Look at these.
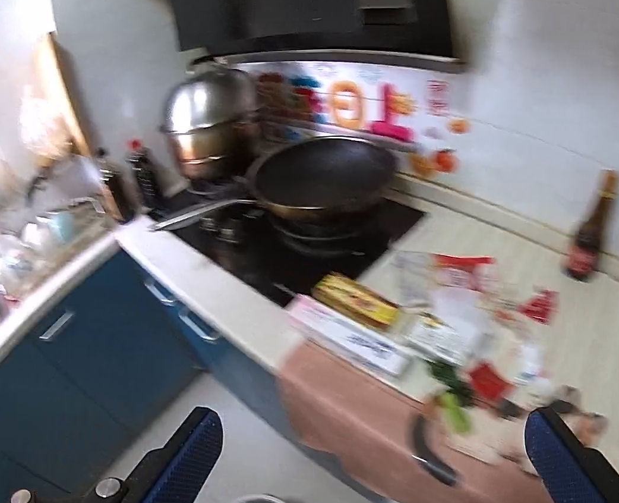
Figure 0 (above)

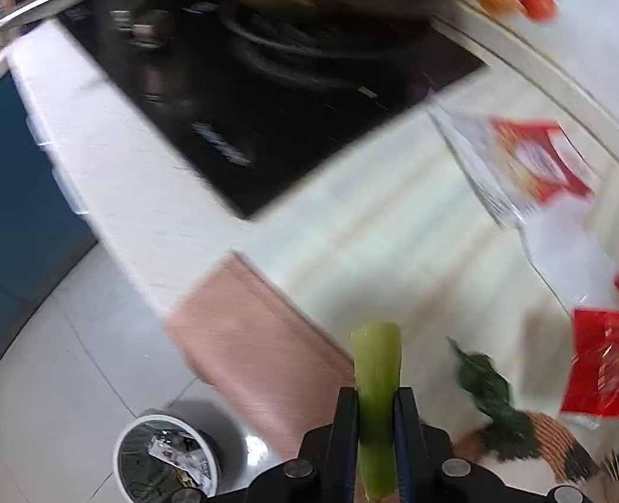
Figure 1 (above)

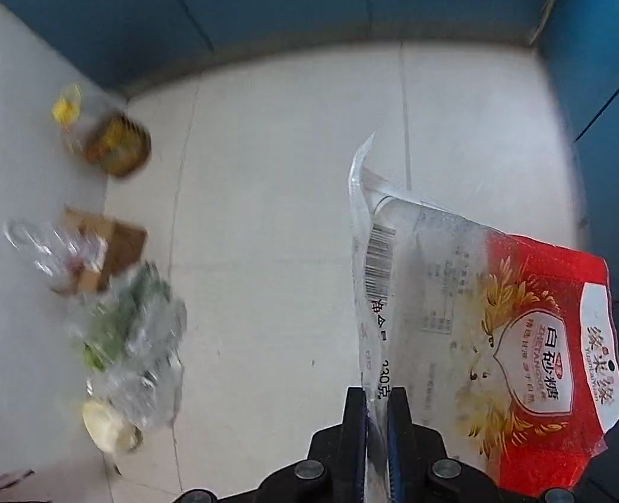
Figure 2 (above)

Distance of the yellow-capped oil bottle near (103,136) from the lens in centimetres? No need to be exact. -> Close to 83 cm.
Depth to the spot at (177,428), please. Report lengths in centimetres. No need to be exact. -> The spot at (177,428) sits about 80 cm away.
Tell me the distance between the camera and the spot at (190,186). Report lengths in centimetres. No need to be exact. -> Roughly 93 cm.
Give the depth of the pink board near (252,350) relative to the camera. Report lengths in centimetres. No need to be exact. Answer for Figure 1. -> Estimated at 26 cm.
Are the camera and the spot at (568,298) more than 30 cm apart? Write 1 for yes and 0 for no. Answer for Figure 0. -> 1
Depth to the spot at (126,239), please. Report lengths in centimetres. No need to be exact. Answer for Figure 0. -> I'd estimate 102 cm.
